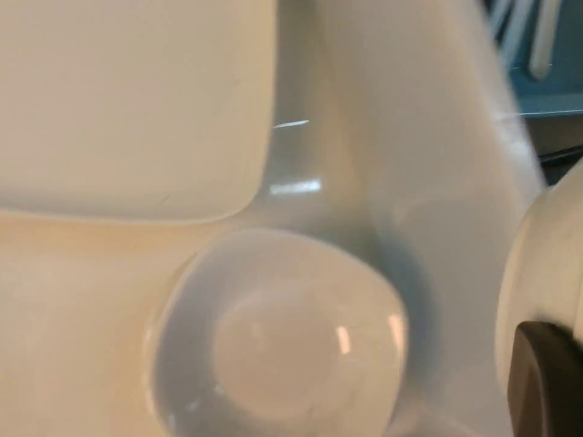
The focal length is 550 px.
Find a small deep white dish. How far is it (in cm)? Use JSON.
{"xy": [279, 340], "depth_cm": 28.4}
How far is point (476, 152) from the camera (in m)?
0.27
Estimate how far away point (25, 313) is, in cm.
30.4
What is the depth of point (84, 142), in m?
0.30
